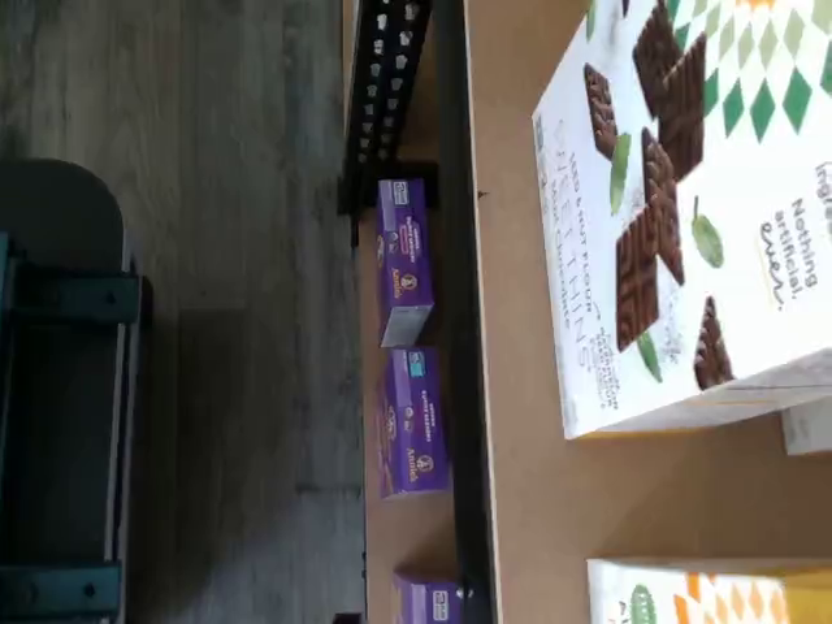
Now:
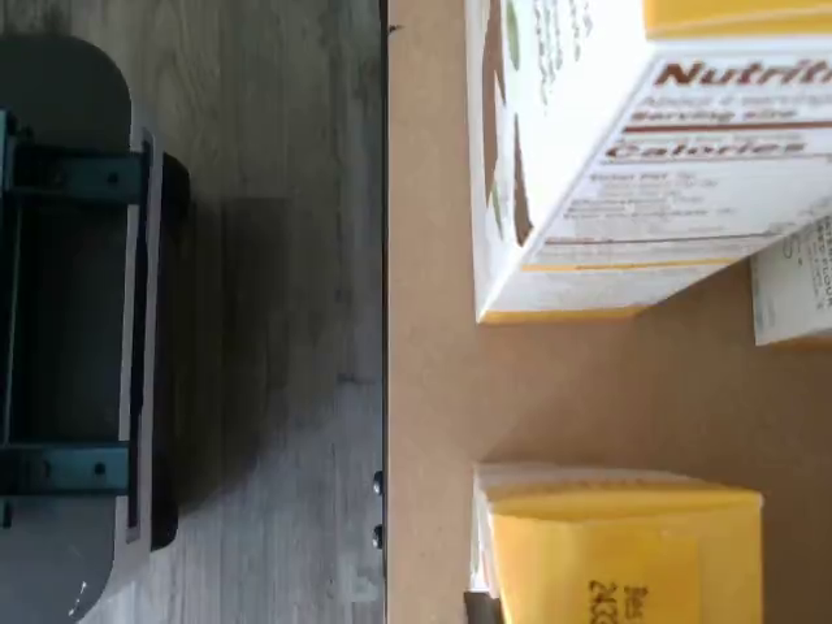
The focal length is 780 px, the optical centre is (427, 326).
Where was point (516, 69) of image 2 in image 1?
[715, 266]
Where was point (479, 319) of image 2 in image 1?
[571, 435]
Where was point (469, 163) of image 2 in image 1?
[551, 305]
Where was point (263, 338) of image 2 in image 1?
[219, 449]
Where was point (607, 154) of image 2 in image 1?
out of view
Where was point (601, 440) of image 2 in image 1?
[675, 540]
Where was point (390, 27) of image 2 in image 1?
[478, 193]
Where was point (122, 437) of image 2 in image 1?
[107, 556]
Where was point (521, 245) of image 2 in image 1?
[704, 388]
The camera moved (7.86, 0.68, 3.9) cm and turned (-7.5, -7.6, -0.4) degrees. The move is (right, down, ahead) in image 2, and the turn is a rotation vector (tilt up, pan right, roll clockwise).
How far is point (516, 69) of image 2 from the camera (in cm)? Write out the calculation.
Same point in image 1: (715, 266)
Lens distortion: small
With the camera's turn undone = (715, 266) rotated by (7.5, 7.6, 0.4) degrees = (847, 157)
Disparity in x = 847 − 516 = 331 px
Pixels from centre = 847 − 427 = 420 px
Depth = (focal length × move right − pixels from centre × move ahead) / disparity = (780 × 7.86 − 420 × 3.9) / 331 = (6130.8 − 1638) / 331 = 4492.8 / 331 = 13.6 cm
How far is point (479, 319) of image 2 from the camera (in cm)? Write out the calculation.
Same point in image 1: (571, 435)
Lens distortion: small
With the camera's turn undone = (571, 435) rotated by (7.5, 7.6, 0.4) degrees = (679, 335)
Disparity in x = 679 − 479 = 200 px
Pixels from centre = 679 − 427 = 252 px
Depth = (focal length × move right − pixels from centre × move ahead) / disparity = (780 × 7.86 − 252 × 3.9) / 200 = (6130.8 − 982.8) / 200 = 5148 / 200 = 25.7 cm
